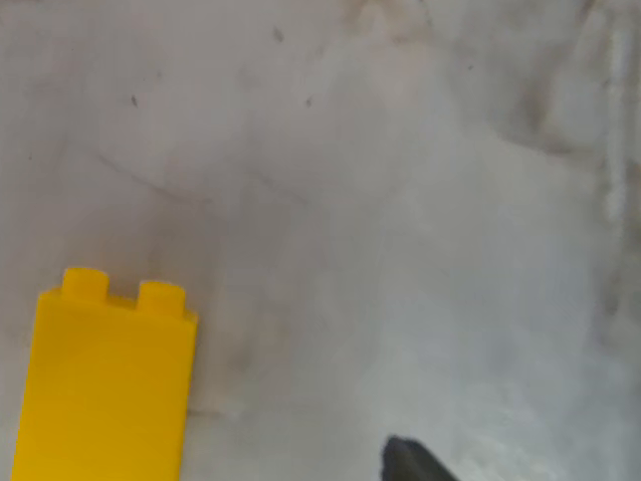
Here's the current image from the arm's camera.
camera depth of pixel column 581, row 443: 157 millimetres
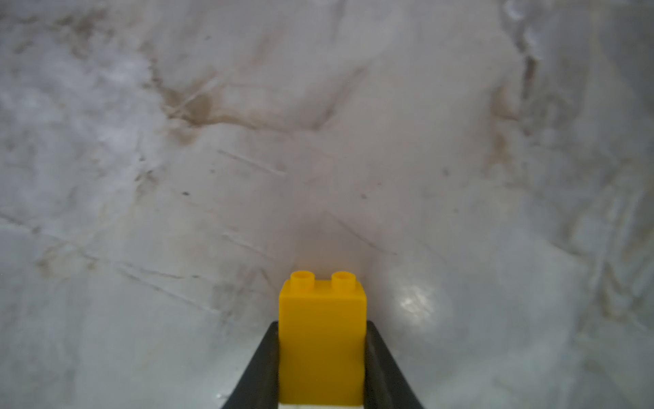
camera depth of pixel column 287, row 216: 98 millimetres
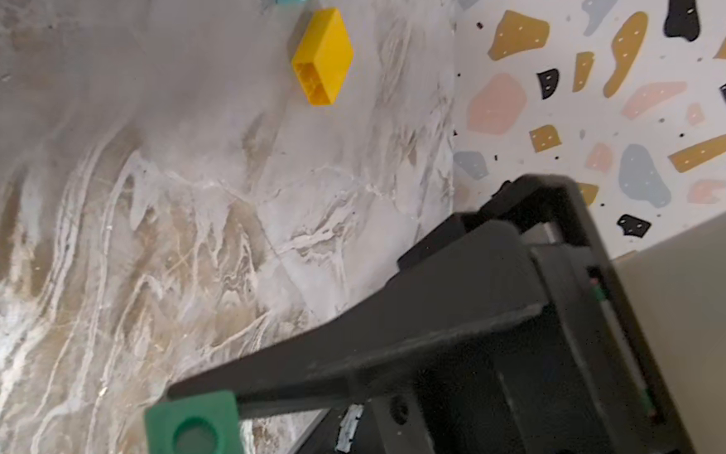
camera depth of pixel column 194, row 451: 84 millimetres
